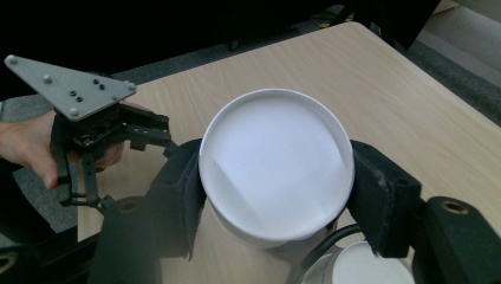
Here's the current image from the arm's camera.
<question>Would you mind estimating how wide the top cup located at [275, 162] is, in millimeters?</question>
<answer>49 mm.</answer>
